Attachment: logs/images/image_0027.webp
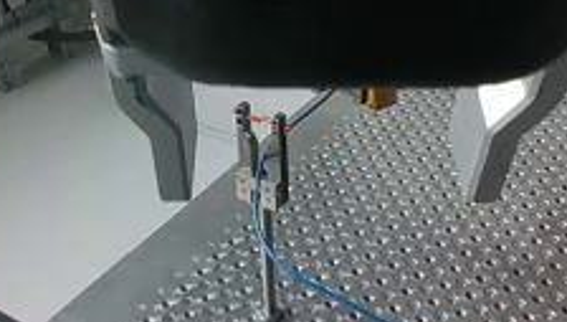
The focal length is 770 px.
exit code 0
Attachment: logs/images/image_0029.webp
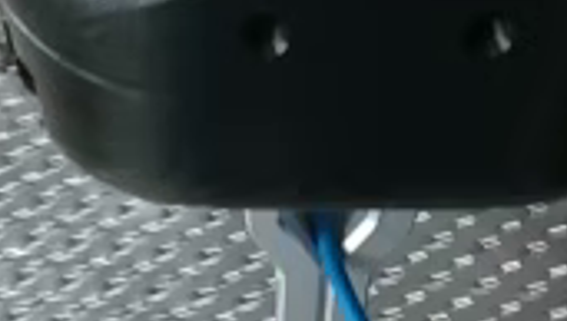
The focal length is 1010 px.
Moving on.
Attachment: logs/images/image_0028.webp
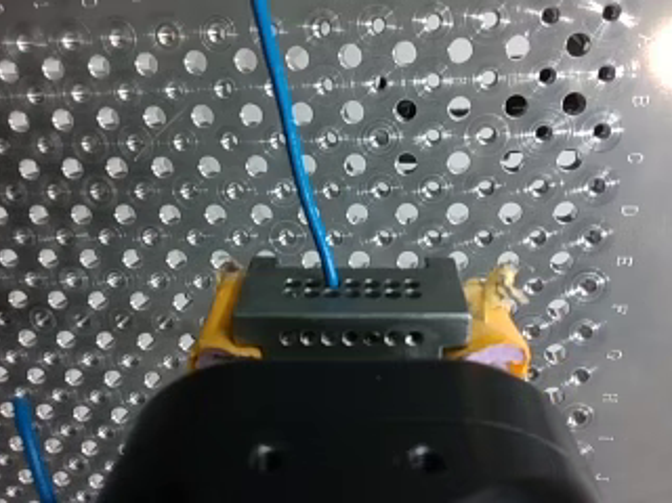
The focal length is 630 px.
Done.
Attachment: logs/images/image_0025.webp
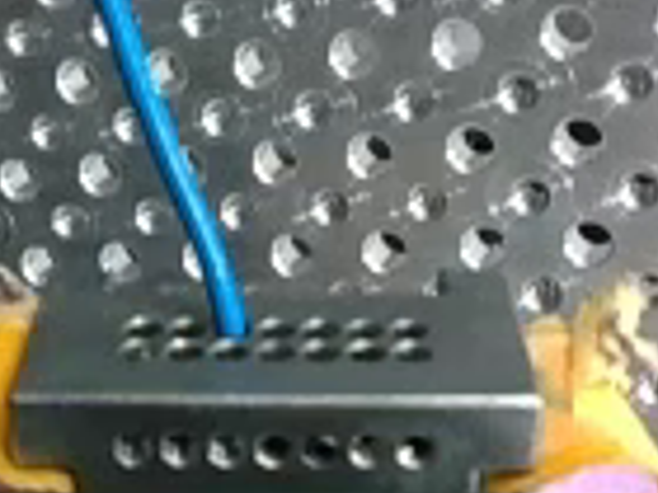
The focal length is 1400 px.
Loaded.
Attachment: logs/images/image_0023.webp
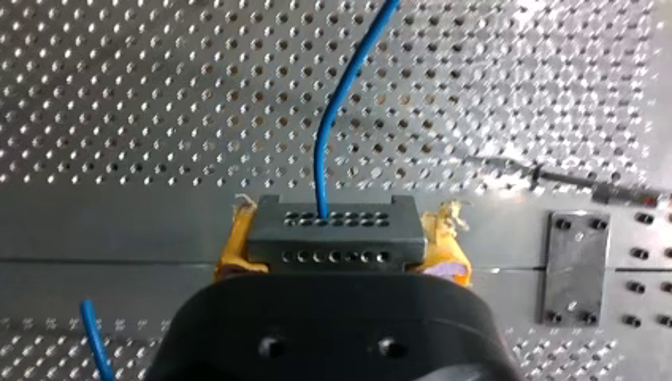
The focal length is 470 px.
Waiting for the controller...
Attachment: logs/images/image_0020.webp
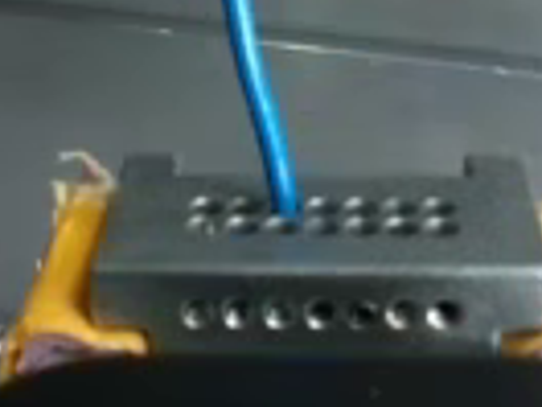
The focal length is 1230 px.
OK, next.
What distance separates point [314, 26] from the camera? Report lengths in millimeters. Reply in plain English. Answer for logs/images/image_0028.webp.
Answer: About 234 mm from the camera.
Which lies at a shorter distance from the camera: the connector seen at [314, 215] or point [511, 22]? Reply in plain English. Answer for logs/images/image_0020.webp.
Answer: Closer: the connector seen at [314, 215]
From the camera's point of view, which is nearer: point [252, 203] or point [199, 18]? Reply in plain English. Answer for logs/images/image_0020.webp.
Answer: It's point [252, 203].
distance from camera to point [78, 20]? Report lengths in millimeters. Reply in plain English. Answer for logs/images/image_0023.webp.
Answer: Close to 379 mm.
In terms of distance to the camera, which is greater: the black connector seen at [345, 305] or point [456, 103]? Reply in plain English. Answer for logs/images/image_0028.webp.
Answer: Point [456, 103] is the more distant one.
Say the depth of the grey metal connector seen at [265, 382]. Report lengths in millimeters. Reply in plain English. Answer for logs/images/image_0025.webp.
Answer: About 115 mm.
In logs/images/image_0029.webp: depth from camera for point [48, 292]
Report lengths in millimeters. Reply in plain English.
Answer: Looks like 438 mm.
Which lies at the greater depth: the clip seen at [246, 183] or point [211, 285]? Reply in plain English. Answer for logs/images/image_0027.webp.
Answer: Point [211, 285] is more distant.
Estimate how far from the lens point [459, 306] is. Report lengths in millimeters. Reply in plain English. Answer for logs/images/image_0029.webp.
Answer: It's roughly 432 mm from the lens.
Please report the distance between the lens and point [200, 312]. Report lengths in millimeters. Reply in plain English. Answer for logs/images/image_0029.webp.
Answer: It's 432 mm away.
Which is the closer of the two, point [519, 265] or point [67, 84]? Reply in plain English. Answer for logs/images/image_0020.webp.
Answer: Point [519, 265] is nearer.
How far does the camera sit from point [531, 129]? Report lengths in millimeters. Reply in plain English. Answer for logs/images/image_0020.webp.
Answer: It's about 209 mm away.
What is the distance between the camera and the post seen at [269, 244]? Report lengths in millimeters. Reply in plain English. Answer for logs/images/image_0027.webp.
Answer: It's 504 mm away.
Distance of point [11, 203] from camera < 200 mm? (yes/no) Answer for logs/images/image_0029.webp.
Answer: no
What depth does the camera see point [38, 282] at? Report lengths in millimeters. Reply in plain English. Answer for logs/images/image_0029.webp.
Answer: About 442 mm.
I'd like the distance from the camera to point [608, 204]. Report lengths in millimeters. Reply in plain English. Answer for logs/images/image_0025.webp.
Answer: Roughly 264 mm from the viewpoint.
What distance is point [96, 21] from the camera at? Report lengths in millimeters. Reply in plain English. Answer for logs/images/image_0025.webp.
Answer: Estimated at 281 mm.
